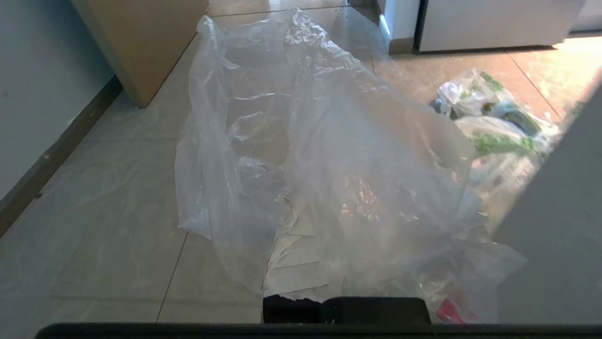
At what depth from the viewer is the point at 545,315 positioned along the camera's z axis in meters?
0.336

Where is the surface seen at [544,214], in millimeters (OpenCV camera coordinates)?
(272, 50, 336)

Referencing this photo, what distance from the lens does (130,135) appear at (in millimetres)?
1215

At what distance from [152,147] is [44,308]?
0.596m

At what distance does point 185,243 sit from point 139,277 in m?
0.138

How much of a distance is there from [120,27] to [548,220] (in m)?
1.435

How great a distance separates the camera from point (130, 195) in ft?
3.272

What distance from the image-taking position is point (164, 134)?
120.4cm

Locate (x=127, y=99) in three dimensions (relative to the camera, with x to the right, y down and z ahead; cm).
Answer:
(-81.6, -33.2, 141.0)

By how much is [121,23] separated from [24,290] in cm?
96.9

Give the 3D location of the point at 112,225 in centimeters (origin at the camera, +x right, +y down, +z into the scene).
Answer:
(-57.9, 16.7, 91.9)

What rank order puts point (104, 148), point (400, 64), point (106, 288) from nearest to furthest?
point (106, 288)
point (104, 148)
point (400, 64)

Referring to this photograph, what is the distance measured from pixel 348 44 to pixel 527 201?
139.3 centimetres

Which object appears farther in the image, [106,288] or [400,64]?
[400,64]

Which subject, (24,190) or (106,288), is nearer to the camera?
(106,288)

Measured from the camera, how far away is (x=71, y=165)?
1125 millimetres

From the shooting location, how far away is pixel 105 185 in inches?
40.91

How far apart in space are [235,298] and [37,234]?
27.04 inches

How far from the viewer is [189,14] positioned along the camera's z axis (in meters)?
1.755

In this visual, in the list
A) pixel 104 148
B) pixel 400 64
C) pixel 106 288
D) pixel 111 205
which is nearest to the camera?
pixel 106 288

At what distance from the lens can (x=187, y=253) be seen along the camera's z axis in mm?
828

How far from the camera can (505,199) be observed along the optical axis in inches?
29.54

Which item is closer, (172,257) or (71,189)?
(172,257)
